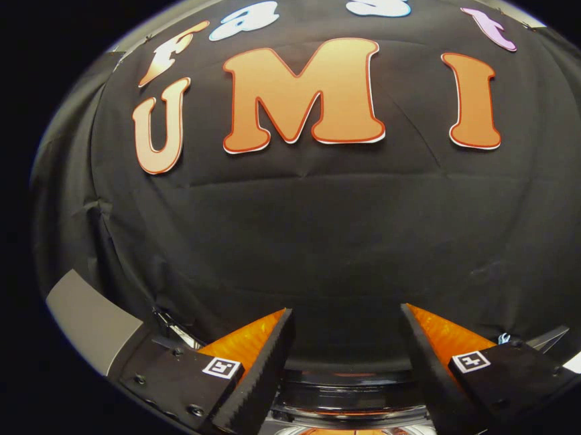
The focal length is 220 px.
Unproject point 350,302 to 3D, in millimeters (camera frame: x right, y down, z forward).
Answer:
(166, 293, 583)

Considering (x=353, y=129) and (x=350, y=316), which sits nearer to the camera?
(x=353, y=129)

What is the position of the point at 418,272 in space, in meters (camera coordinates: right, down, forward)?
(0.339, 0.175, 0.494)

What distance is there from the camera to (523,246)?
37.2 centimetres

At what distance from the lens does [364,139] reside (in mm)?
403

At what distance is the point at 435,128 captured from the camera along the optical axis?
351 mm

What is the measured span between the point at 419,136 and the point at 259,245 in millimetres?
500

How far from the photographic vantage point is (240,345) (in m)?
0.096

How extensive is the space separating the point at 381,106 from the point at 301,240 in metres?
0.408

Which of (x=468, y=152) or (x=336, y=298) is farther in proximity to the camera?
(x=336, y=298)

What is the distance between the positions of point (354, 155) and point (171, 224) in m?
0.611

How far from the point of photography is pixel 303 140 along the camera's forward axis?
43.8cm

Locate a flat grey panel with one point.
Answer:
[94,320]

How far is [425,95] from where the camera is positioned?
32.7cm

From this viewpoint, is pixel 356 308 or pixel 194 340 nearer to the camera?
pixel 356 308

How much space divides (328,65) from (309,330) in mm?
918

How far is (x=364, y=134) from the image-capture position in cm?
39.9

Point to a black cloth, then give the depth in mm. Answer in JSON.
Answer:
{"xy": [339, 243], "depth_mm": 513}

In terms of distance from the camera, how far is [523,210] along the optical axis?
1.112 ft
